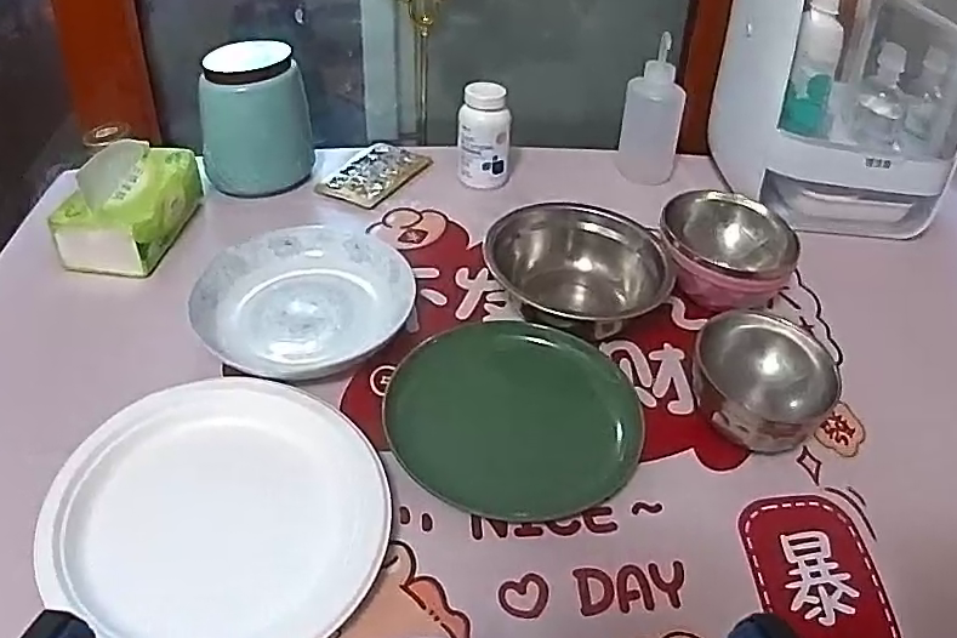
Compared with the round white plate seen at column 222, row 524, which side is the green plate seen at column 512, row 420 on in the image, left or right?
right

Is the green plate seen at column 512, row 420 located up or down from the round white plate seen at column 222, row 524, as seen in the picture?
up

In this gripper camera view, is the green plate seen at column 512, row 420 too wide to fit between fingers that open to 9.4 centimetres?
yep

